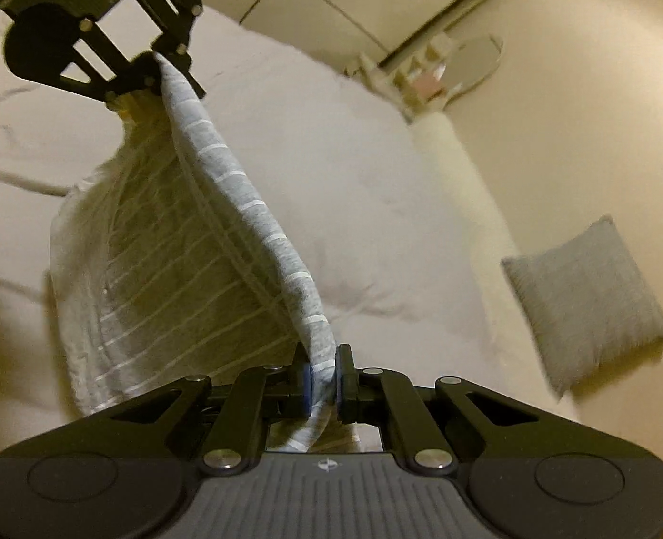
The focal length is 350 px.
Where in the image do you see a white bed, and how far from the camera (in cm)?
(356, 190), 76.9 cm

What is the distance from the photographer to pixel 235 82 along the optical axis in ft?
2.557

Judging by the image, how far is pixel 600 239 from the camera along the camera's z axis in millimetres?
802

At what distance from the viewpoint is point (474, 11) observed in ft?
4.741

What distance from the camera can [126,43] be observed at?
60.0 centimetres

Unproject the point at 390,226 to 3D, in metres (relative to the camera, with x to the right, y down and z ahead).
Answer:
(0.133, -0.098, 0.793)

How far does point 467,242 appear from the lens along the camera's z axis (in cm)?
99.9

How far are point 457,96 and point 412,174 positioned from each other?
2.413 ft

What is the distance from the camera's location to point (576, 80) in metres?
0.984

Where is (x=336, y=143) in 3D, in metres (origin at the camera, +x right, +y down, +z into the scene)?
(0.011, -0.302, 0.821)

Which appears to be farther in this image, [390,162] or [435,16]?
[435,16]

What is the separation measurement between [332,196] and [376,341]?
296mm

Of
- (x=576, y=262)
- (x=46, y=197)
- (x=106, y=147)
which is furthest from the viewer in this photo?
(x=576, y=262)

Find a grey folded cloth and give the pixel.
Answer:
(197, 284)

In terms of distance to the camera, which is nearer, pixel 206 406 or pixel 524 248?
pixel 206 406

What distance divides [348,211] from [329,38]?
1502 mm

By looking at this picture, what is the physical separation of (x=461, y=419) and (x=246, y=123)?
0.737 metres

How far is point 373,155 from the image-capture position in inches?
36.08

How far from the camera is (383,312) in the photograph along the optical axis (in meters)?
0.670
